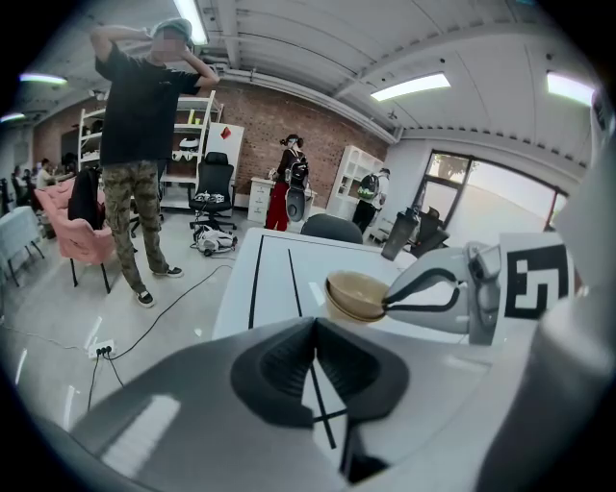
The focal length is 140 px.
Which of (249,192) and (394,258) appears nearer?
(394,258)

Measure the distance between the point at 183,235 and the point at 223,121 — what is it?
214.8cm

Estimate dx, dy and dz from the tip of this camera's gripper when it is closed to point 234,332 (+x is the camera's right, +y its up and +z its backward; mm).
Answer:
(-110, -62, -50)

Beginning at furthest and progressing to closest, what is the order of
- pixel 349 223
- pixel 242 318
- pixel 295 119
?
pixel 295 119 → pixel 349 223 → pixel 242 318

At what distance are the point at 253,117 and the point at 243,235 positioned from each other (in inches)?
87.39

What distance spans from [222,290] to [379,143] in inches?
172.76

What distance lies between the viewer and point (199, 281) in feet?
3.497

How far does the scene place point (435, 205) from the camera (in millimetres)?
2518

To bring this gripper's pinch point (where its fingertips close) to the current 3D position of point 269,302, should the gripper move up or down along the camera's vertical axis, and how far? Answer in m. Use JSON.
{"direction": "down", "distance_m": 0.042}

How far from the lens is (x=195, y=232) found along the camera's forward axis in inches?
57.27

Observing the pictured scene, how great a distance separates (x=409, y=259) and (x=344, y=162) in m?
2.985

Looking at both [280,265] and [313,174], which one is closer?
[280,265]

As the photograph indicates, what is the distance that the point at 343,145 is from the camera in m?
2.879

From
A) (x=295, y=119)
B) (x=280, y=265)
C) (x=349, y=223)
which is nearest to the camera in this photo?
(x=280, y=265)

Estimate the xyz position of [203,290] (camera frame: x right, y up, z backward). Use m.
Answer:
(-0.902, -0.381, -1.009)

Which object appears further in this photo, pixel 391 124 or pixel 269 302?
pixel 391 124

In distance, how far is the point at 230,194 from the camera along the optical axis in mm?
1923

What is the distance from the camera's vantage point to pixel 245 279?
253 millimetres

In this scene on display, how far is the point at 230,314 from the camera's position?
0.595 ft

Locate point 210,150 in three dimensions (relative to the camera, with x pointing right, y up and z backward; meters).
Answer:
(-1.495, 1.386, -1.642)

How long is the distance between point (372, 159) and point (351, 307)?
3744mm

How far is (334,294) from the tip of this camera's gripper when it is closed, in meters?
0.089

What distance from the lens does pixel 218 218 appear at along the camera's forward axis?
2183 mm

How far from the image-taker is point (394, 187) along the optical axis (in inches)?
125.42

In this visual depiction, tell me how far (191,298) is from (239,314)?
1.152 meters

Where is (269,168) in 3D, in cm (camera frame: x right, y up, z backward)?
(-86.5, 151.7, -262.5)

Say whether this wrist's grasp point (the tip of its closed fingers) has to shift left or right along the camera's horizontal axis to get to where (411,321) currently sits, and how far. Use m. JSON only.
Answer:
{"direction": "right", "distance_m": 0.106}
